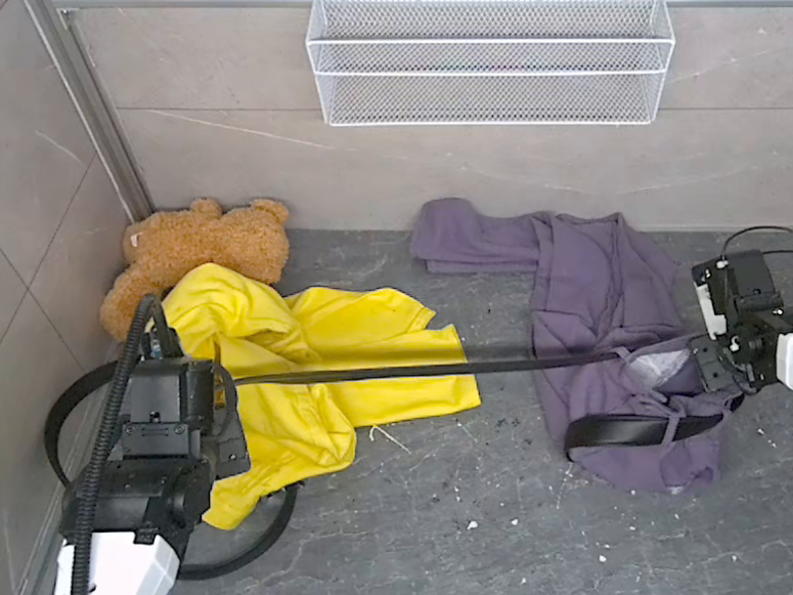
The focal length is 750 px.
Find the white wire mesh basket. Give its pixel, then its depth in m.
(396, 71), 0.951 m
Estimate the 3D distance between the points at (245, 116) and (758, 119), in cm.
75.9
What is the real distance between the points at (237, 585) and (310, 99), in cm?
58.9
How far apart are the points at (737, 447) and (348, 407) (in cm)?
52.4
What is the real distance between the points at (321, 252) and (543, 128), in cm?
40.7
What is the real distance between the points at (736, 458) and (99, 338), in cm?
92.5
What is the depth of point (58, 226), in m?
1.006
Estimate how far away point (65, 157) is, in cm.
101.8
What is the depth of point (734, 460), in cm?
97.7
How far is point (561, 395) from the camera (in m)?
0.988
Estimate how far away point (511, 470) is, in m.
0.968
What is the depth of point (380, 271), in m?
1.185
